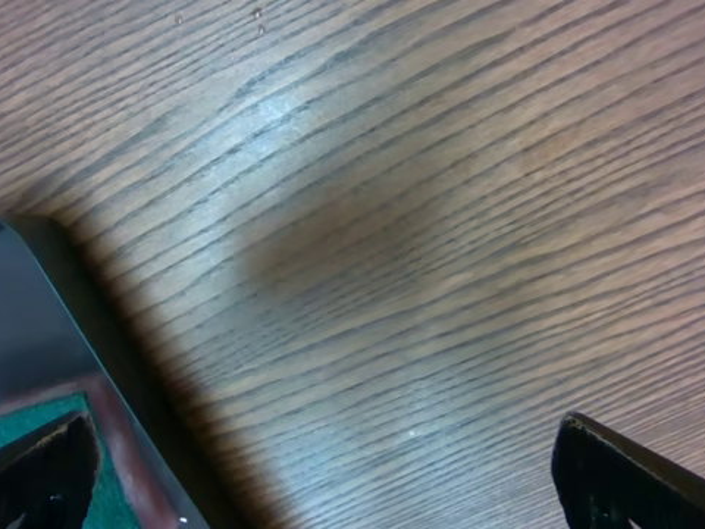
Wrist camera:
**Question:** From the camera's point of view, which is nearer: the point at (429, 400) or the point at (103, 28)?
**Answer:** the point at (103, 28)

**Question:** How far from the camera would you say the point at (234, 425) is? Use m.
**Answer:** approx. 0.232 m

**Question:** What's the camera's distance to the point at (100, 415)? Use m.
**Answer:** approx. 0.220 m

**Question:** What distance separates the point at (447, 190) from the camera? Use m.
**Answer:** approx. 0.214 m

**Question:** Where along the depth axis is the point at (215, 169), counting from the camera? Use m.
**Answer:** approx. 0.204 m

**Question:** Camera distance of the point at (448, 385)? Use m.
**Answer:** approx. 0.235 m

